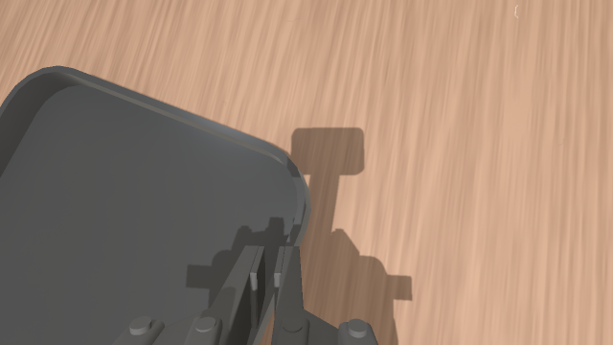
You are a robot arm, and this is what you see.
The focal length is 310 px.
Question: Quick one: depth of the tray near (128, 210)? Use cm. Digits only.
Answer: 20

Question: I need the actual distance from the tray near (128, 210) to the spot at (0, 241), not the on-screen one. Use cm. Digits only.
Answer: 9

Question: depth of the spot at (556, 292)
Use cm. Digits only.
Answer: 16

